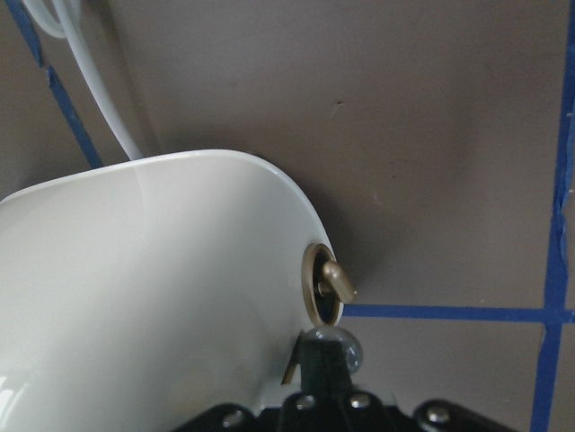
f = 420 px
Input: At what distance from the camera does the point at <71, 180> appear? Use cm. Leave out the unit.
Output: 23.0
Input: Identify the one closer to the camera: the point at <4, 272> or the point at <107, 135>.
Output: point at <4, 272>
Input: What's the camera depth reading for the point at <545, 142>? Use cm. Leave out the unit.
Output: 17.1
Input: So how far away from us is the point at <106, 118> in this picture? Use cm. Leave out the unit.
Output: 20.9
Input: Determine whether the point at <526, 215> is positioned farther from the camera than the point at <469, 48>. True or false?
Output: True.
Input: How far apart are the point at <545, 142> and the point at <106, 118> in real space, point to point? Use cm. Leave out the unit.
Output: 20.3
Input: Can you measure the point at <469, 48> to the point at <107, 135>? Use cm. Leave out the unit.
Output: 18.9
